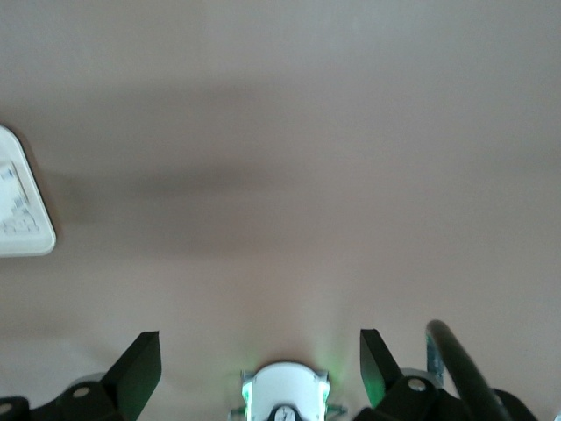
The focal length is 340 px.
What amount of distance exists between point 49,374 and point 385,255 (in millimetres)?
766

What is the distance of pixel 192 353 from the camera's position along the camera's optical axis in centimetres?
71.2

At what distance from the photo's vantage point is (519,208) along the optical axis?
557 millimetres

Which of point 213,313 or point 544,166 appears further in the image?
point 213,313

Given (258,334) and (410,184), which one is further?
(258,334)

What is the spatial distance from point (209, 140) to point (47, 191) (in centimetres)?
28.2

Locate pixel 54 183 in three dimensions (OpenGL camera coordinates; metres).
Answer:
(-0.366, 0.045, -0.540)

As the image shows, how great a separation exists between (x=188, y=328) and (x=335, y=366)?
0.322 meters

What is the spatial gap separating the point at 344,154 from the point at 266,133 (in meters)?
0.122

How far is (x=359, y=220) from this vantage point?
569mm

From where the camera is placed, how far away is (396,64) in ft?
1.516

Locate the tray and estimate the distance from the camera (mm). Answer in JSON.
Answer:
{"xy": [22, 220], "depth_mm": 559}

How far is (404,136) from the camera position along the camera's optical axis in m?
0.506

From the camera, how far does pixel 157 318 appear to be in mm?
668

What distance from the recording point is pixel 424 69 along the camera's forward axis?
0.465 metres

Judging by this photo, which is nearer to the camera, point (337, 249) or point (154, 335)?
point (154, 335)

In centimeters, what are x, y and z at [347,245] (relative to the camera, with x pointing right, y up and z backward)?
(11.3, -5.8, -59.0)

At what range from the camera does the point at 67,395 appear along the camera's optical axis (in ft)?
0.336
